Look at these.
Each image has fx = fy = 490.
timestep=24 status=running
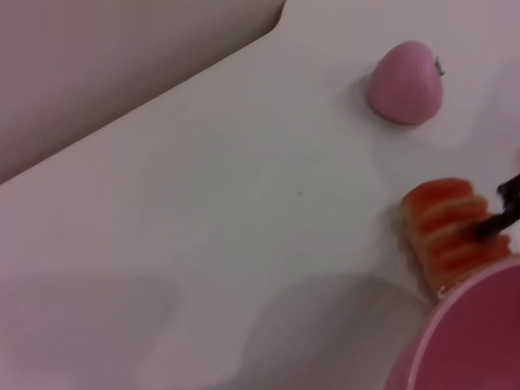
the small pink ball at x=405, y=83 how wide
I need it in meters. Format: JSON {"answer_m": 0.061}
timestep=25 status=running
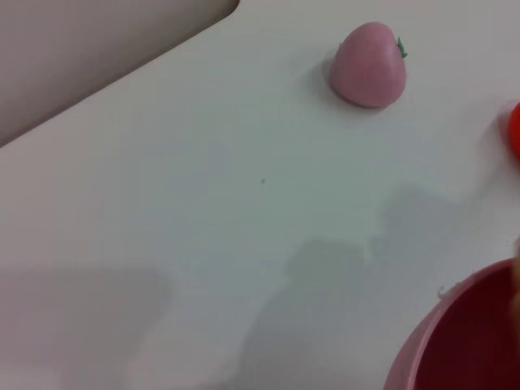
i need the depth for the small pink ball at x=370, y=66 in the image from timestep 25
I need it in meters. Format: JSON {"answer_m": 0.380}
